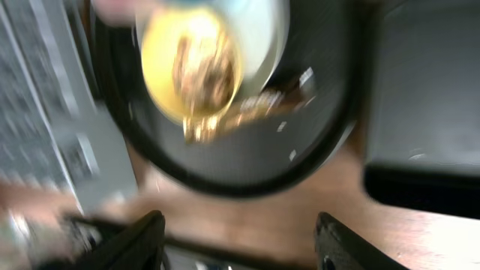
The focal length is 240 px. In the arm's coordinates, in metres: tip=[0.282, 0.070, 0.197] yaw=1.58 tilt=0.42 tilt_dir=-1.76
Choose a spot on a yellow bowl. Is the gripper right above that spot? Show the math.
Yellow bowl: at (170, 22)
Spot straight below the gripper: (312, 108)
Offset right in the image ≈ -0.148 m
Offset up in the image ≈ 0.089 m
Image right, in the arm's axes = (cos(yaw), sin(yaw)) = (cos(1.58), sin(1.58)) = (-0.009, 1.000)
Image up, in the arm's axes = (-sin(yaw), cos(yaw)) = (-1.000, -0.009)
Move = offset right × image right + offset up × image up = -0.148 × (-0.009, 1.000) + 0.089 × (-1.000, -0.009) = (-0.088, -0.149) m
New position = tip + move = (0.282, 0.070) + (-0.088, -0.149) = (0.194, -0.079) m
Distance to move = √((-0.088)² + (-0.149)²) = 0.173 m
Lined up (within 0.02 m)? 0.173 ≥ 0.02, so no
